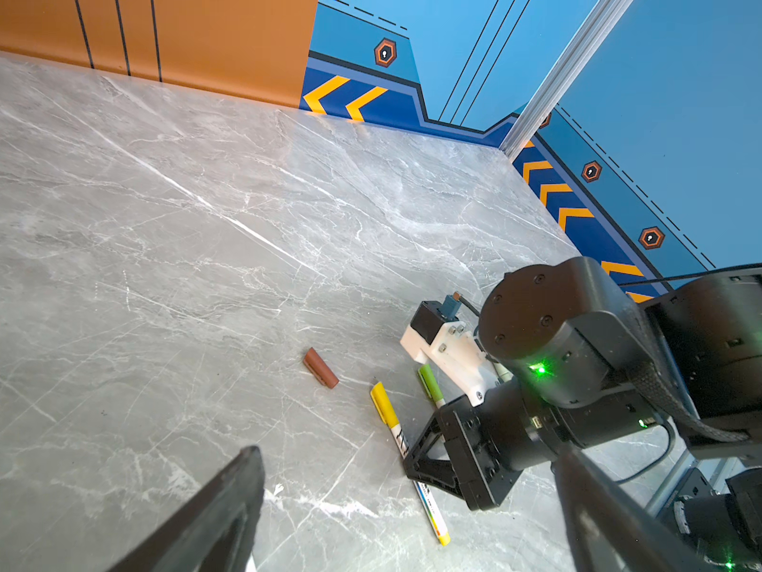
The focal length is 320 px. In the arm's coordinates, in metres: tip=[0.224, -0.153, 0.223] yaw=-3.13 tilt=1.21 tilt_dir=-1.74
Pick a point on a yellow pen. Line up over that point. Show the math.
Yellow pen: at (380, 398)
Going straight down, the gripper lands at: (285, 531)
Gap right in the picture ≈ 0.066 m
Gap up in the picture ≈ 0.102 m
Picture right, in the arm's axes = (cos(yaw), sin(yaw)) = (cos(-3.13), sin(-3.13)) = (-1.000, -0.012)
Picture up, in the arm's axes = (-sin(yaw), cos(yaw)) = (0.012, -1.000)
Move = gap right × picture right + gap up × picture up = 0.066 × (-1.000, -0.012) + 0.102 × (0.012, -1.000) = (-0.065, -0.103) m
New position = tip + move = (0.224, -0.153) + (-0.065, -0.103) = (0.159, -0.256) m
Length of the move = √((-0.065)² + (-0.103)²) = 0.122 m
Lined up before the move (within 0.02 m)? 0.122 ≥ 0.02, so no
